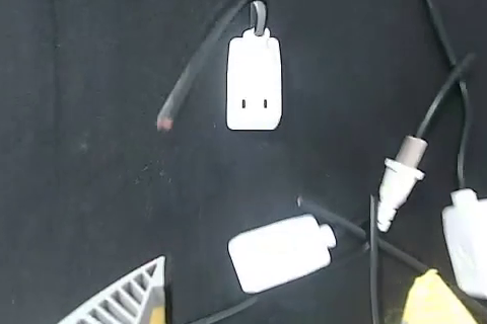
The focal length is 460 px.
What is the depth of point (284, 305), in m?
0.259
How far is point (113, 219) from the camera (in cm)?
26.3
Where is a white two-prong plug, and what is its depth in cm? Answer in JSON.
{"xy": [254, 71], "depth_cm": 24.1}
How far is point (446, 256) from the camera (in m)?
0.257
